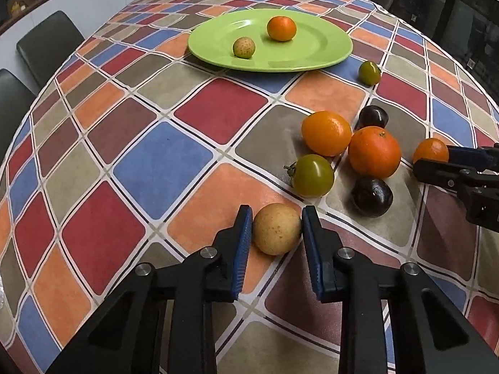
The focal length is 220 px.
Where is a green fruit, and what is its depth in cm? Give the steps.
Position in the image: (312, 175)
Endpoints: (292, 186), (331, 166)
Span in the image = √((331 − 292)² + (186 − 166)²) = 44 px
True span ≈ 2.7 cm
Distance = focal length × true span / span in the image = 220 × 2.7 / 44 = 13.5 cm
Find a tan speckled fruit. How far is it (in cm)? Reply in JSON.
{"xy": [276, 223], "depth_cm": 10.7}
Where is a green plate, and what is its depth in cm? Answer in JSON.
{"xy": [318, 45], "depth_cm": 27.1}
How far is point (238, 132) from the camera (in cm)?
17.5
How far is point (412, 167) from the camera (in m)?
0.163
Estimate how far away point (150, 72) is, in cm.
23.2
